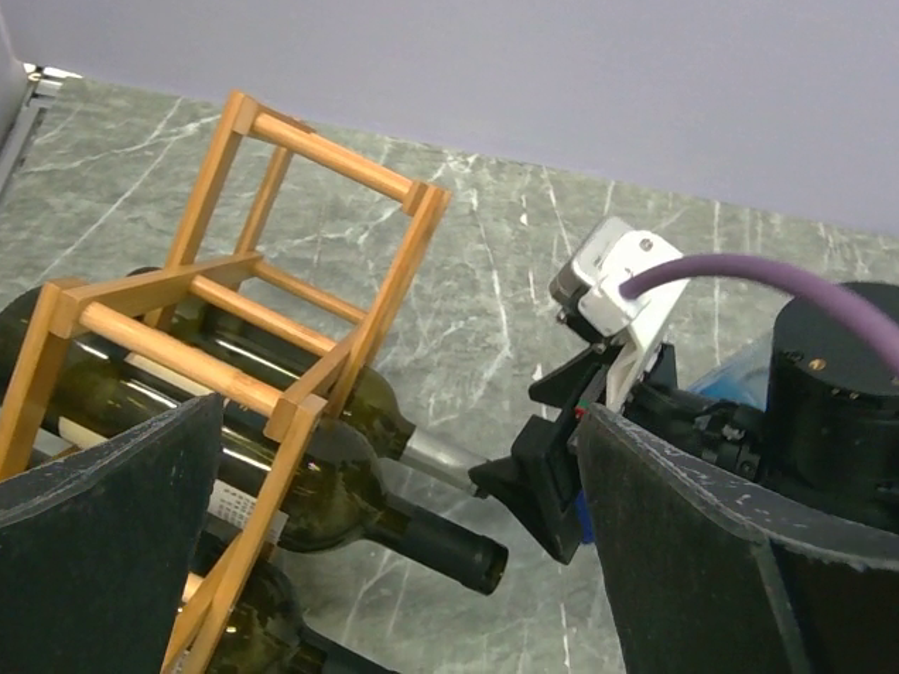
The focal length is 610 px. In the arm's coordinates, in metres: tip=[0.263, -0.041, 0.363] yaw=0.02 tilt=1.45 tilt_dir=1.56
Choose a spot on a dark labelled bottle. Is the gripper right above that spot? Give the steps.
Dark labelled bottle: pixel (269, 642)
Spot straight below the gripper: (300, 592)
Gap right in the image: about -0.015 m
Gap up in the image: about -0.029 m
Image right, in the arm's axes = (cos(yaw), sin(yaw)) = (cos(0.02), sin(0.02)) = (1.000, 0.020)
Image up, in the arm's axes = (-sin(yaw), cos(yaw)) = (-0.020, 1.000)
Move = gap right * image right + gap up * image up = -0.015 * (1.000, 0.020) + (-0.029) * (-0.020, 1.000) = (-0.014, -0.029) m
New position = tip + move = (0.263, -0.041) + (-0.014, -0.029) = (0.249, -0.070) m
Distance to move = sqrt((-0.014)^2 + (-0.029)^2) = 0.032 m
Lined up (within 0.02 m)? 0.032 >= 0.02, so no
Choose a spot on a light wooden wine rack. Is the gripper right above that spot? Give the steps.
Light wooden wine rack: pixel (82, 307)
Spot straight below the gripper: (300, 592)
Gap right in the image: about -0.116 m
Gap up in the image: about 0.083 m
Image right, in the arm's axes = (cos(yaw), sin(yaw)) = (cos(0.02), sin(0.02)) = (1.000, 0.020)
Image up, in the arm's axes = (-sin(yaw), cos(yaw)) = (-0.020, 1.000)
Move = gap right * image right + gap up * image up = -0.116 * (1.000, 0.020) + 0.083 * (-0.020, 1.000) = (-0.118, 0.081) m
New position = tip + move = (0.263, -0.041) + (-0.118, 0.081) = (0.145, 0.040) m
Distance to move = sqrt((-0.118)^2 + 0.081^2) = 0.143 m
Lined up (within 0.02 m)? 0.143 >= 0.02, so no
